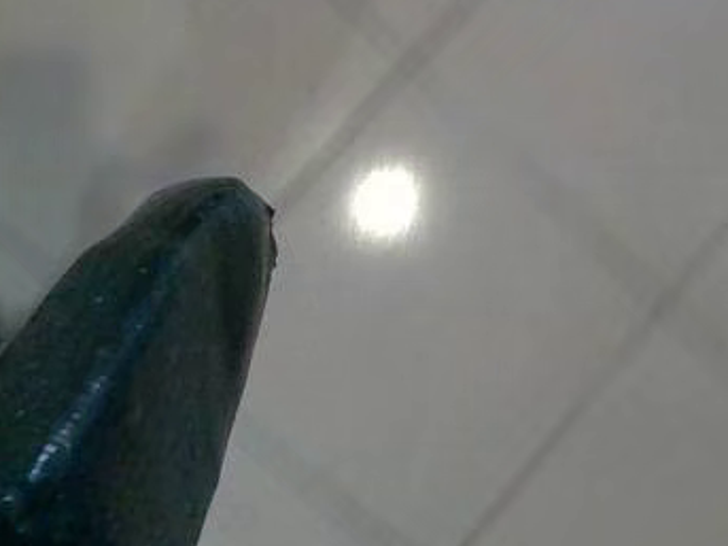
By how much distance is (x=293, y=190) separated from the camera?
0.63 m

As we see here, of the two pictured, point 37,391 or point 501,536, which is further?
point 501,536

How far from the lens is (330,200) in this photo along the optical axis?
63.8 cm

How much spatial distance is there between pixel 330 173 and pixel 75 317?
0.57 m

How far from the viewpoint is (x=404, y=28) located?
0.63 m

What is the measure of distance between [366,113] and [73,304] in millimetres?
575

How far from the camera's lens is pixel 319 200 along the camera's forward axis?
0.64m

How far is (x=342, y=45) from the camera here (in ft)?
2.05

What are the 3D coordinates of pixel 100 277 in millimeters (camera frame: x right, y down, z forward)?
(-22, 0, 74)

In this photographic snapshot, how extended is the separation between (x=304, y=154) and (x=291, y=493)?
246mm

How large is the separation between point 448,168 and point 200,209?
1.873 ft

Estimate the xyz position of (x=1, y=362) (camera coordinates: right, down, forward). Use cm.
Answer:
(-2.7, 0.6, 6.8)

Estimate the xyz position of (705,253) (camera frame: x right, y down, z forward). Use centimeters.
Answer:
(28.0, -1.5, 68.2)

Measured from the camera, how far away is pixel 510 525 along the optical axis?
0.68m

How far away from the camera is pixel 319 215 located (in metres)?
0.64

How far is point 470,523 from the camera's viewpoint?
676 mm

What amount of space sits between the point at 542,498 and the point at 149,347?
657 mm

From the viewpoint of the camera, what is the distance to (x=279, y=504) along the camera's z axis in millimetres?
647

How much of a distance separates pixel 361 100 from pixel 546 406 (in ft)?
0.91
